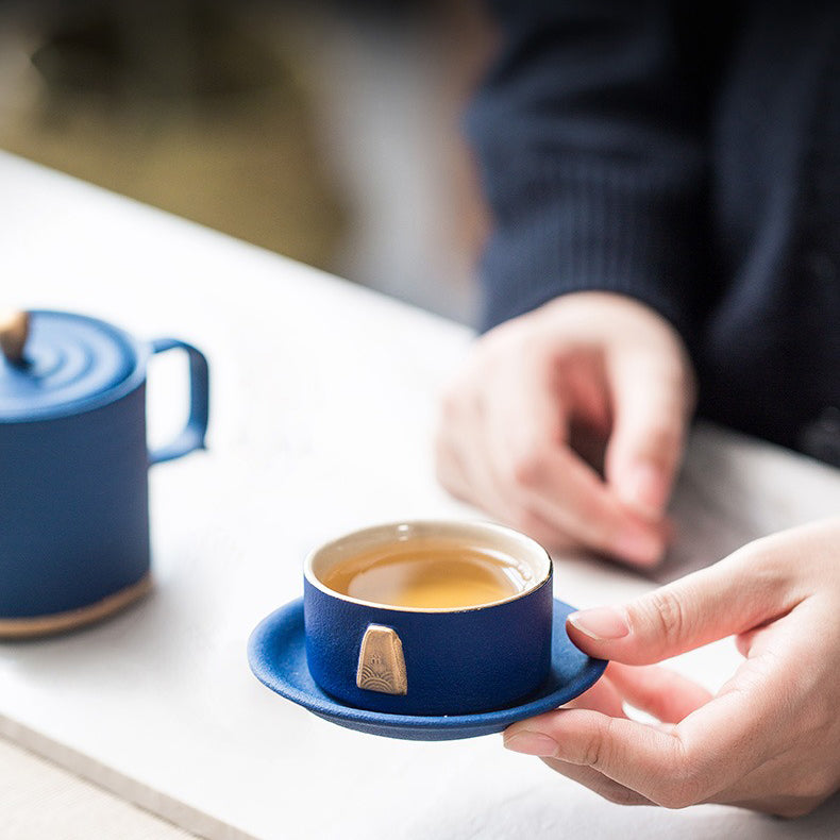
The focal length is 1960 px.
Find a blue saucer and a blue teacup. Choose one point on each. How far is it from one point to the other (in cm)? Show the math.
Blue saucer: pixel (299, 685), depth ≈ 53.9 cm
Blue teacup: pixel (427, 634), depth ≈ 51.7 cm
Offset across the image ≈ 3.9 cm
Depth offset = 53.9 - 51.7 = 2.2 cm
Total distance = √(offset across the image² + depth offset²) = √(3.9² + 2.2²) = 4.5 cm
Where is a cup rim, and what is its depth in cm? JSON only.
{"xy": [433, 527], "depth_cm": 57.9}
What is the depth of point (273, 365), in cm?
85.6
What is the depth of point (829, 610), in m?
0.55
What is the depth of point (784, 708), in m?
0.53
